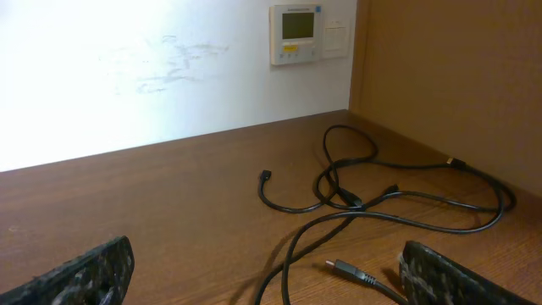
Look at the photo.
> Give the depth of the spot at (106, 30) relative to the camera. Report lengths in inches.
19.1
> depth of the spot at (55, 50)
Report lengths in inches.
18.4
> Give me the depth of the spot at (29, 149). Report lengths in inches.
20.1
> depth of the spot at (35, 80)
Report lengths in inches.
18.6
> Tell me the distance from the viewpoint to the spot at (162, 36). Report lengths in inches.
20.6
